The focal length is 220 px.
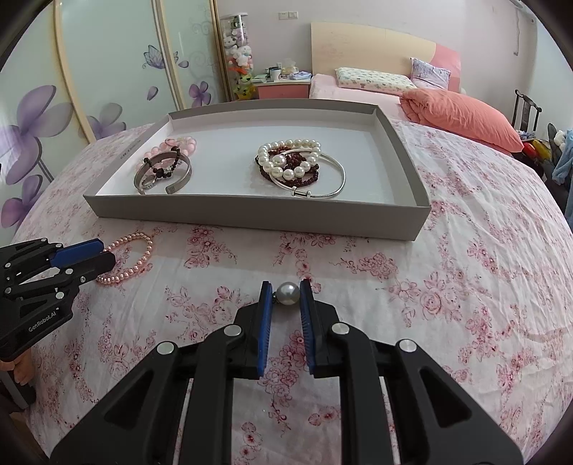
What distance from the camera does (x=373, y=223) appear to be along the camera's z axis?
0.134 metres

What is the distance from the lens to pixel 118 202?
15.7 centimetres

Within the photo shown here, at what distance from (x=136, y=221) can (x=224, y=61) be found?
223.9cm

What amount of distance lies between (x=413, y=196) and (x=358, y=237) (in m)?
0.054

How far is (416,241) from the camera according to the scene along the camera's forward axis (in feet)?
0.473

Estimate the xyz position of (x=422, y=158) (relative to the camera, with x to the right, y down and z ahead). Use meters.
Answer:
(0.163, -0.088, 0.217)

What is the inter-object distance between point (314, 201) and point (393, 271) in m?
0.069

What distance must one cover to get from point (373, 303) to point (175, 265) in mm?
135

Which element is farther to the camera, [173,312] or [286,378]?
[173,312]

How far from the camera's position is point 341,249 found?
0.145 m

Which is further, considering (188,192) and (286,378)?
(188,192)

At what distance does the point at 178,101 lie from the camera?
124.0cm

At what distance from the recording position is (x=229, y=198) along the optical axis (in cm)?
13.4

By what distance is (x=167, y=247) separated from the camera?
155 millimetres

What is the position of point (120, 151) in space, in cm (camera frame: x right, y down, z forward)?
(-30.4, -14.8, 30.2)

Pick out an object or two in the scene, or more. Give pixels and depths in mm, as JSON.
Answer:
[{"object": "loose pearl", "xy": [287, 293], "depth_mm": 117}, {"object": "tray", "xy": [251, 215], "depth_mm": 145}]

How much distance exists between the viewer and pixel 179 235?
6.36 inches

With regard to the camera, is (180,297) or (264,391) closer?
(264,391)
